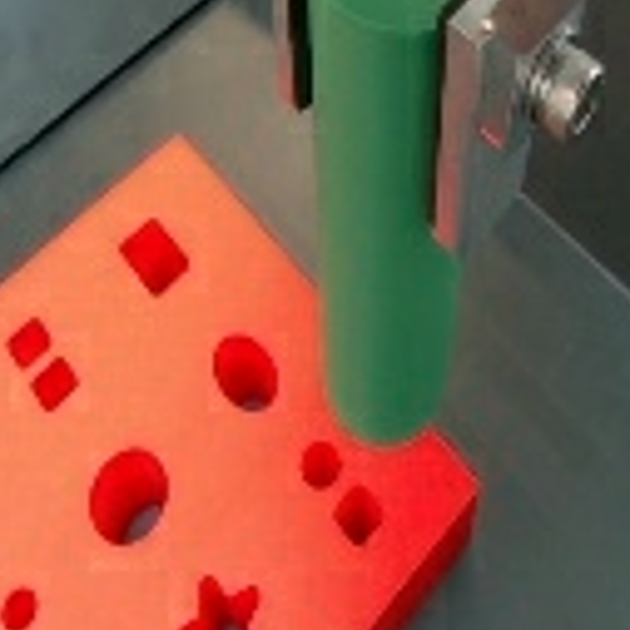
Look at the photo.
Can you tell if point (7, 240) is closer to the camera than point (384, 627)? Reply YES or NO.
NO
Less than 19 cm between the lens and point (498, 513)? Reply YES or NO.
NO
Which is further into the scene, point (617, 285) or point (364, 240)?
Point (617, 285)
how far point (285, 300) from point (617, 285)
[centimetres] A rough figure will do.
19 cm
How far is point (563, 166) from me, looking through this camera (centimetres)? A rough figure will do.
43 cm
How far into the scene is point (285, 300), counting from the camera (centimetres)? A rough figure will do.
39 cm
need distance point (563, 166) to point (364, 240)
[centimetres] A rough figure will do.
32 cm
